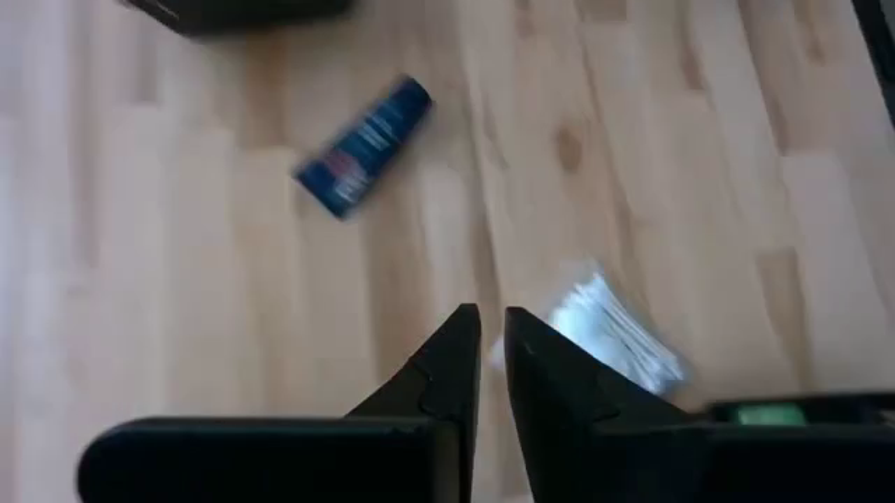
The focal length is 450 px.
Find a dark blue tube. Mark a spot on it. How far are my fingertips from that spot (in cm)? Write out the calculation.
Where the fingertips would meet: pixel (492, 334), depth ~ 11.0 cm
Dark blue tube: pixel (340, 175), depth ~ 30.5 cm
Ahead = object depth - fingertip depth = 30.5 - 11.0 = 19.5 cm
Right of the fingertips ~ -8.4 cm
Down from the fingertips ~ -7.3 cm
Distance = sqrt(ahead**2 + right**2 + down**2) = sqrt(19.5**2 + (-8.4)**2 + (-7.3)**2) = 22.5 cm
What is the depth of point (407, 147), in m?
0.323
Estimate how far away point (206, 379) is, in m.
0.287
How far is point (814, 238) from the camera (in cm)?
32.2
